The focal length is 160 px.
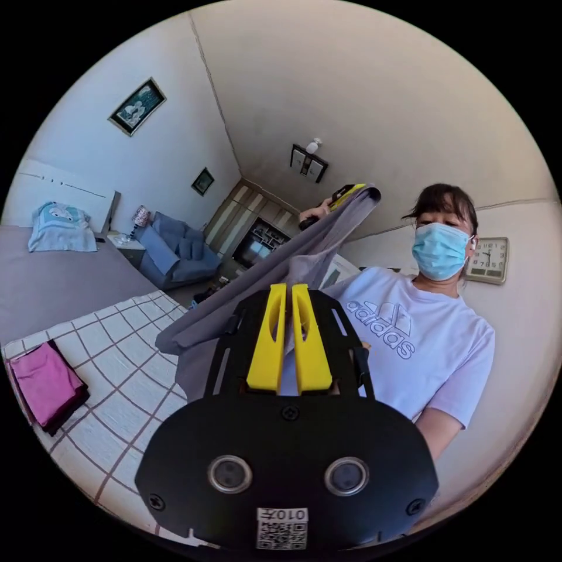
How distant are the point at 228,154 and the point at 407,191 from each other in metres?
3.547

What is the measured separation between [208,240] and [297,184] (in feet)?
8.987

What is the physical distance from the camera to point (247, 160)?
304.5cm

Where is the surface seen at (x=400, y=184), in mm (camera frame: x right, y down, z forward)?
(1481, -1272, 1500)

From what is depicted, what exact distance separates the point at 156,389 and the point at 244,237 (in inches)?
172.18

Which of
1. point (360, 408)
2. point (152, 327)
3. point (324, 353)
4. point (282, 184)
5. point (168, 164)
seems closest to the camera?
point (360, 408)

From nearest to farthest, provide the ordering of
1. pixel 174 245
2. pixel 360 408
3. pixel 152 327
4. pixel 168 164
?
pixel 360 408
pixel 152 327
pixel 168 164
pixel 174 245

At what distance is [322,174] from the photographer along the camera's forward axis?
7.421ft

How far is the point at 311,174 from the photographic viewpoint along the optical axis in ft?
7.862

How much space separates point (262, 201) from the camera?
4339 mm

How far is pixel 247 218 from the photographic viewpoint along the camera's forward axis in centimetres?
433.4

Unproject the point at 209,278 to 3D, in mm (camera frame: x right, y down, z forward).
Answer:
(-1807, -174, 3815)

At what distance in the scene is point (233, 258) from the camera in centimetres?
432.0

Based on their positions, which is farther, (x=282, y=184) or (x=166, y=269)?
(x=282, y=184)

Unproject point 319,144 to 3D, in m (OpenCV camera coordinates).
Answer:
(0.501, -1.918, 1.691)

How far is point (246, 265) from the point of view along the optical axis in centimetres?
446.5

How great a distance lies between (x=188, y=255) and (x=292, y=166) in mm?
2632

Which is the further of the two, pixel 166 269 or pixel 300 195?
pixel 300 195

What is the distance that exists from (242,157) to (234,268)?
111.17 inches

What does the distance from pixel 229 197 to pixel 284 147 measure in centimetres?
261.8

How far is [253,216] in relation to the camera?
171.23 inches

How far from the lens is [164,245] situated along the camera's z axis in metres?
2.073

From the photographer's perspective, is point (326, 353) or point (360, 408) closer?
point (360, 408)
